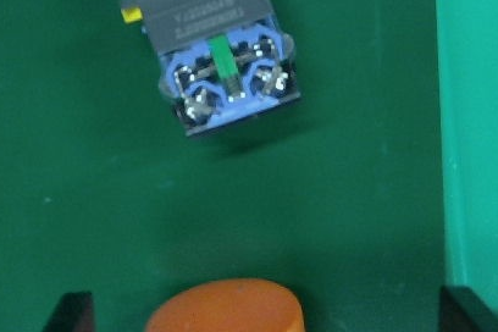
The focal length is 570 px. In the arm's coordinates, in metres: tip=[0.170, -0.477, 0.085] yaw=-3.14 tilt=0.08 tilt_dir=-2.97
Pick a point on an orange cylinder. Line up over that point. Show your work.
Orange cylinder: pixel (225, 322)
Where the gripper would land: (262, 302)
Gap right in the image ≈ -0.011 m
Gap up in the image ≈ -0.004 m
Image right, in the arm's axes = (cos(yaw), sin(yaw)) = (cos(-3.14), sin(-3.14)) = (-1.000, -0.002)
Image up, in the arm's axes = (-sin(yaw), cos(yaw)) = (0.002, -1.000)
Move = gap right × image right + gap up × image up = -0.011 × (-1.000, -0.002) + (-0.004) × (0.002, -1.000) = (0.011, 0.004) m
Goal = tip + move = (0.170, -0.477) + (0.011, 0.004) = (0.181, -0.473) m
Length of the move = √(0.011² + 0.004²) = 0.012 m
Already lined up (within 0.02 m)? 0.012 < 0.02, so yes
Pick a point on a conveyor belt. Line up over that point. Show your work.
Conveyor belt: pixel (37, 170)
Where the gripper would land: (262, 302)
Gap right in the image ≈ -0.065 m
Gap up in the image ≈ 0.036 m
Image right, in the arm's axes = (cos(yaw), sin(yaw)) = (cos(-3.14), sin(-3.14)) = (-1.000, -0.002)
Image up, in the arm's axes = (-sin(yaw), cos(yaw)) = (0.002, -1.000)
Move = gap right × image right + gap up × image up = -0.065 × (-1.000, -0.002) + 0.036 × (0.002, -1.000) = (0.065, -0.036) m
Goal = tip + move = (0.170, -0.477) + (0.065, -0.036) = (0.235, -0.513) m
Length of the move = √(0.065² + (-0.036)²) = 0.074 m
Already lined up (within 0.02 m)? 0.074 ≥ 0.02, so no
